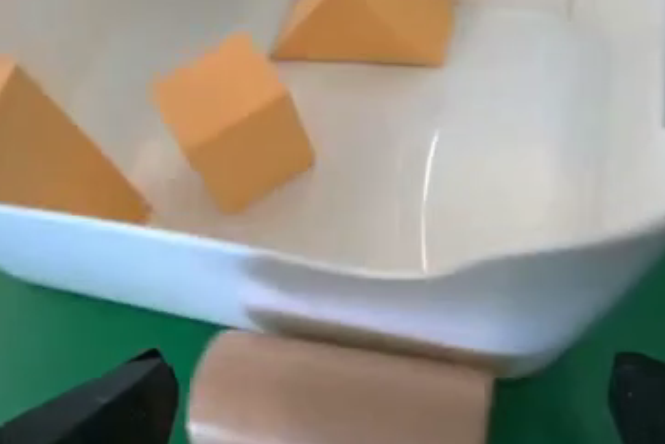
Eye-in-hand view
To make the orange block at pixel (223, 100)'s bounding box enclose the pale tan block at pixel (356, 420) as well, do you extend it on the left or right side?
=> right
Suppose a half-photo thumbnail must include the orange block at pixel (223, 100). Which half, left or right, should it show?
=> left
